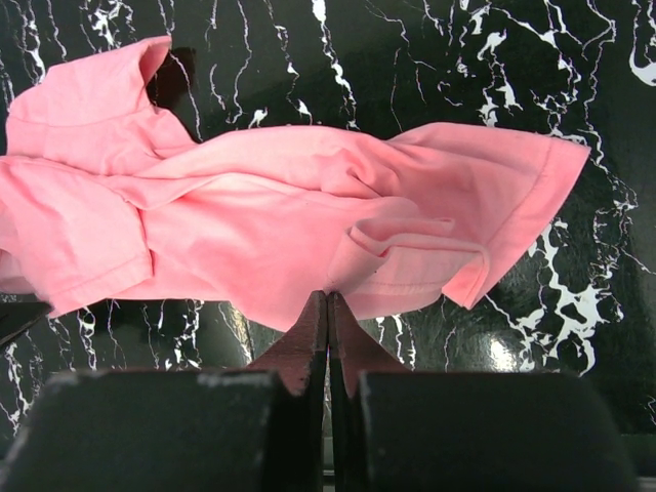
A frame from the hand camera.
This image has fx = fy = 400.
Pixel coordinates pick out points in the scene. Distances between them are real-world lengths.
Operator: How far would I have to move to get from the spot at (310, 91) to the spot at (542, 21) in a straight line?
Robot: Roughly 17.2 centimeters
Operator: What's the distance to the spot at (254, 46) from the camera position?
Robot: Roughly 33.9 centimeters
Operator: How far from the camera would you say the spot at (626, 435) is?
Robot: Roughly 27.4 centimeters
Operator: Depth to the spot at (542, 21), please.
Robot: Roughly 26.5 centimeters
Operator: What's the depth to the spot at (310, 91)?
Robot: Roughly 32.6 centimeters
